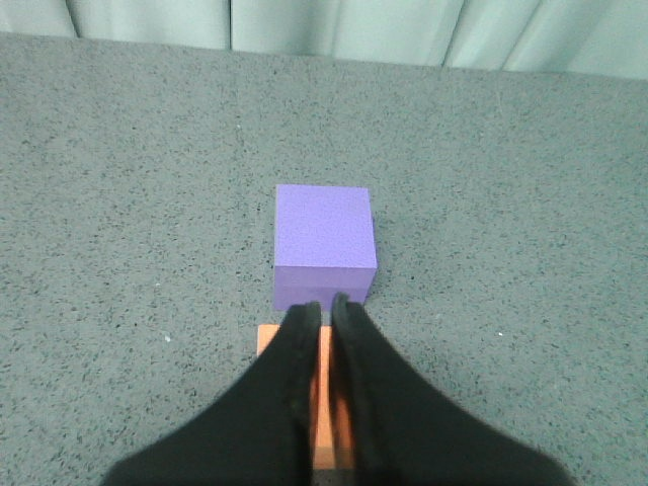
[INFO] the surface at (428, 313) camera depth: 0.342 m
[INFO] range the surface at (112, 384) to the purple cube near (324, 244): 0.149 m
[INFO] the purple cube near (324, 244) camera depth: 0.294 m
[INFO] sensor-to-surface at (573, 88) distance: 0.505 m
